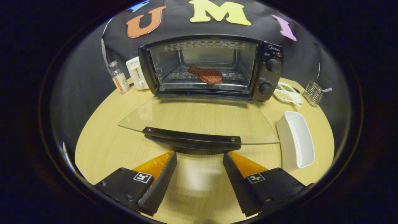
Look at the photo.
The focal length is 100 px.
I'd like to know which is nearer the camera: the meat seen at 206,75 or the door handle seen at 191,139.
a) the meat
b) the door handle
b) the door handle
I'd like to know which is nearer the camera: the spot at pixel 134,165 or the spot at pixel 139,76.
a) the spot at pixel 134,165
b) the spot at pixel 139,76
a) the spot at pixel 134,165
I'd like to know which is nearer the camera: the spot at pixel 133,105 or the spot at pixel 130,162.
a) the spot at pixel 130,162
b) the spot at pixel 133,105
a) the spot at pixel 130,162
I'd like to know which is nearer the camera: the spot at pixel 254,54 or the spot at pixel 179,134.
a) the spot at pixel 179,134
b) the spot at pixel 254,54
a) the spot at pixel 179,134
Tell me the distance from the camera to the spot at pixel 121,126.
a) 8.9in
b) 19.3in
a) 8.9in
